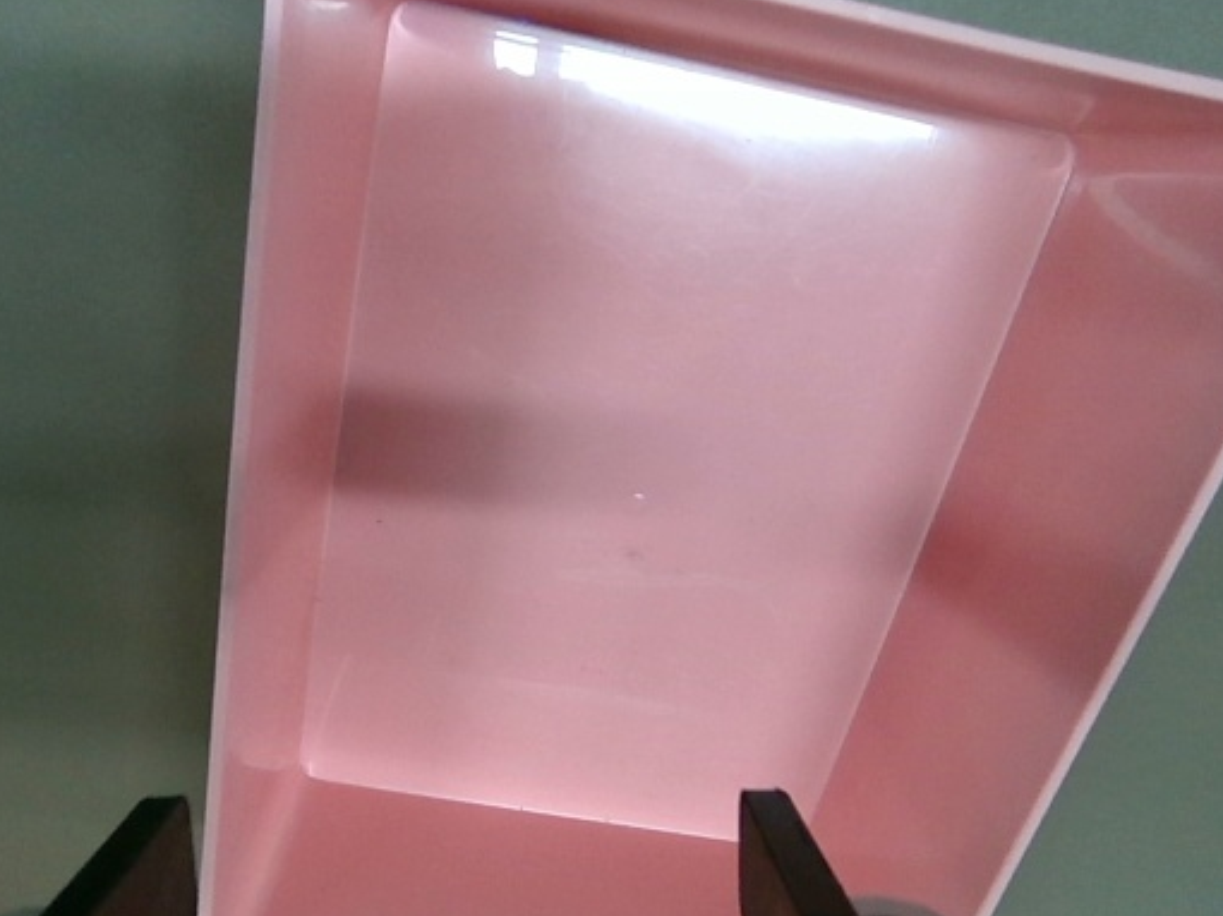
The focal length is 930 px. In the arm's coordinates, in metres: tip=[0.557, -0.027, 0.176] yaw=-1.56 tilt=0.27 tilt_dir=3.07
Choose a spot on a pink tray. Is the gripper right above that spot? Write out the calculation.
Pink tray: pixel (758, 370)
Going straight down, the gripper lands at: (502, 446)
Error right in the image: about 0.089 m
Error up in the image: about 0.028 m
Image right, in the arm's axes = (cos(yaw), sin(yaw)) = (cos(-1.56), sin(-1.56)) = (0.011, -1.000)
Image up, in the arm's axes = (-sin(yaw), cos(yaw)) = (1.000, 0.011)
Move = error right * image right + error up * image up = 0.089 * (0.011, -1.000) + 0.028 * (1.000, 0.011) = (0.029, -0.089) m
Target = tip + move = (0.557, -0.027) + (0.029, -0.089) = (0.586, -0.116) m
Length of the move = sqrt(0.029^2 + (-0.089)^2) = 0.094 m
Lined up (within 0.02 m)? 0.094 >= 0.02, so no
